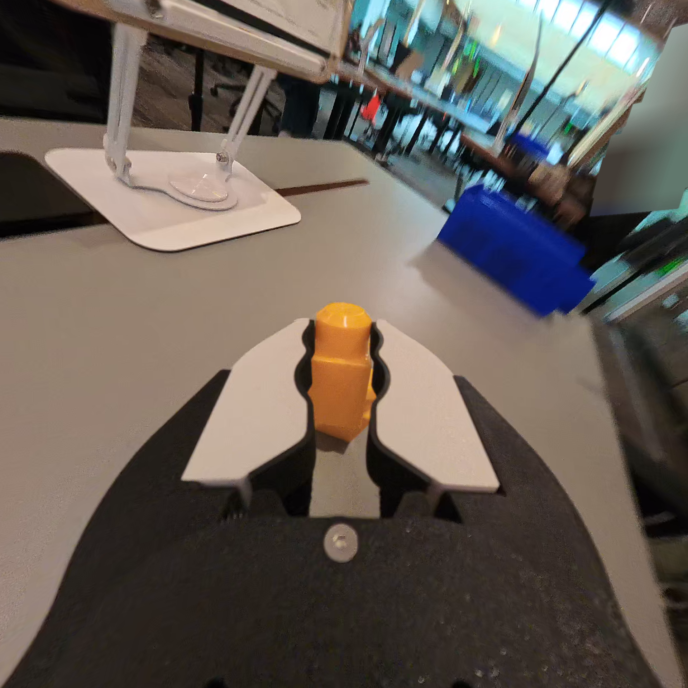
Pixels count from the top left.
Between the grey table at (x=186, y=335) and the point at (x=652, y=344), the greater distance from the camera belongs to the point at (x=652, y=344).
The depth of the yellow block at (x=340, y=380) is 13.7 cm.
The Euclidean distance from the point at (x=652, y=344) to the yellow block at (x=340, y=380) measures 441.5 cm.
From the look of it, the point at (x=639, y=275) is 152.7 cm from the camera.
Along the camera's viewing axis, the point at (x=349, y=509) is 18.9 cm out.
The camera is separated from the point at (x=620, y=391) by 238.5 cm.
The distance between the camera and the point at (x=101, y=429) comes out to 16.0 cm.
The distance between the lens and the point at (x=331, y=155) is 65.3 cm.
